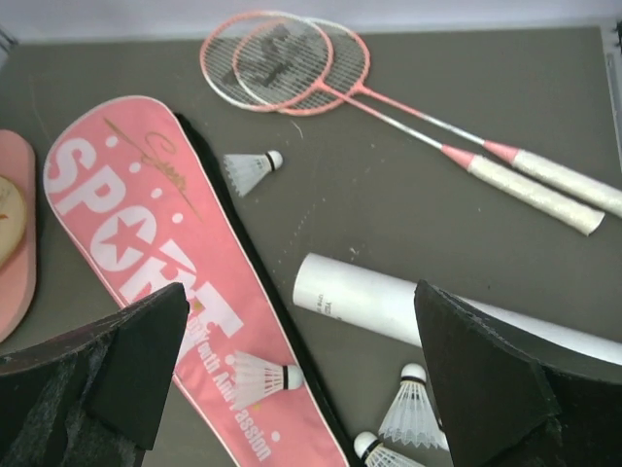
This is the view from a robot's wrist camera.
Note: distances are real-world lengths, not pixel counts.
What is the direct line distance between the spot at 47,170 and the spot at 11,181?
They're about 5.1 centimetres apart.

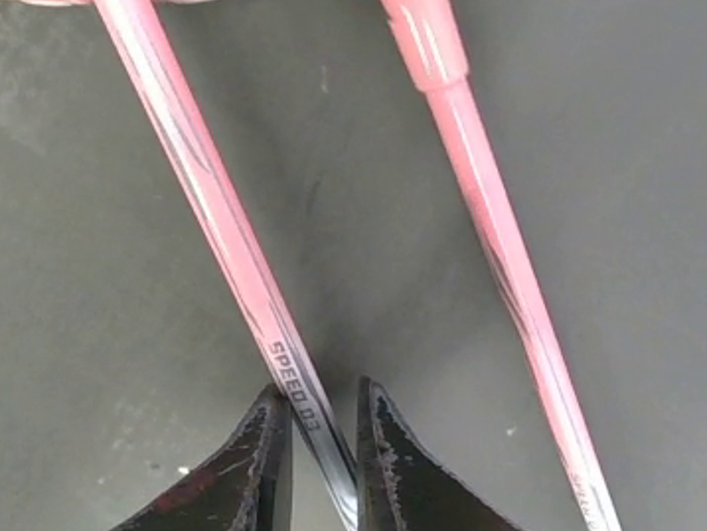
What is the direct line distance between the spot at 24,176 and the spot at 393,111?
They're about 6.1 centimetres apart.

